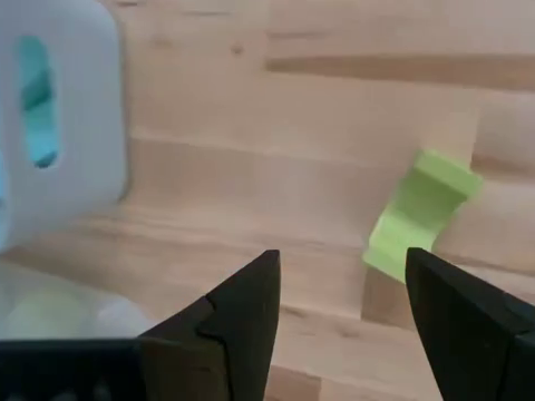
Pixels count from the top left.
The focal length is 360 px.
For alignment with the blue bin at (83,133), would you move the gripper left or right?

Left, I think.

